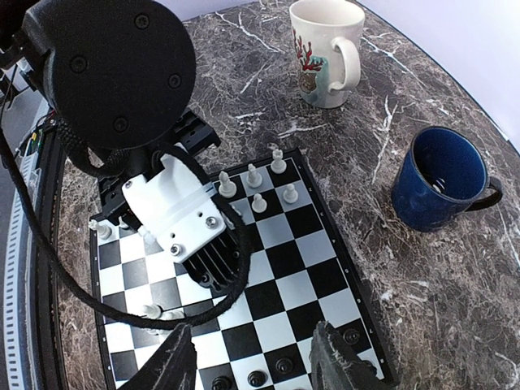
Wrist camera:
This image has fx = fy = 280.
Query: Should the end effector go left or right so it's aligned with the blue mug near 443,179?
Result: Right
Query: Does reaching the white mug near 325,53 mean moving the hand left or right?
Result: Right
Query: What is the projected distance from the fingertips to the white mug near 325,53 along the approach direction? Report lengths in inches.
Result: 11 in
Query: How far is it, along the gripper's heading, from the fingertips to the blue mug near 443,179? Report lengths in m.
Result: 0.19 m
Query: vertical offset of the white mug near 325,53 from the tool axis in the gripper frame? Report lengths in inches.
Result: Up by 4 in
